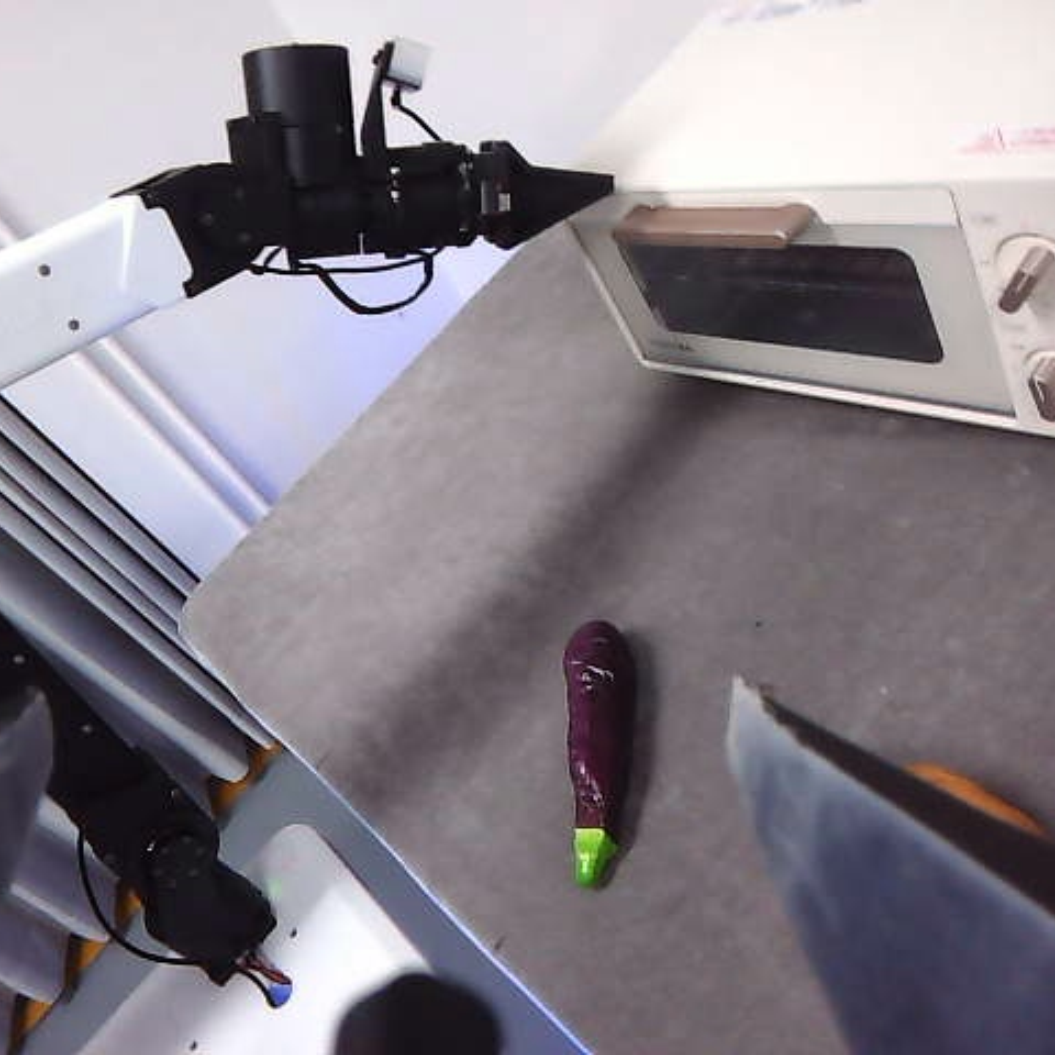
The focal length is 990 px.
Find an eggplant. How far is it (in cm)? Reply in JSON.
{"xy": [598, 669], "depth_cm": 61.5}
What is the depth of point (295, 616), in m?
0.882
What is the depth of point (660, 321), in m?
0.748
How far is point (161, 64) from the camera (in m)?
1.390
